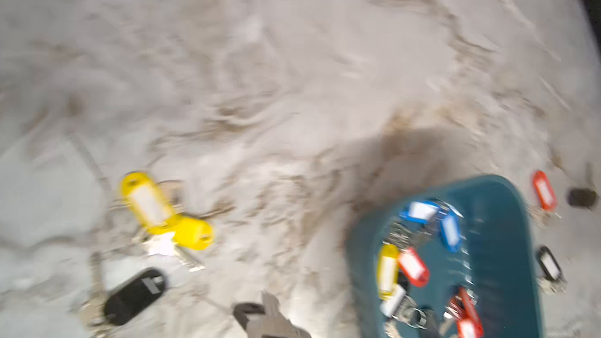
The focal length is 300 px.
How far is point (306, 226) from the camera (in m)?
0.269
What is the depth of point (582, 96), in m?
0.377
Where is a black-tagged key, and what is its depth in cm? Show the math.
Pixel: (134, 297)
Endpoints: (123, 282), (142, 310)
Apparent size = sqrt((142 - 123)**2 + (310 - 282)**2) = 34 px
Actual size ~ 2.4 cm
Depth = focal length * actual size / apparent size = 300 * 2.4 / 34 = 21.2 cm
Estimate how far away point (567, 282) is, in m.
0.386
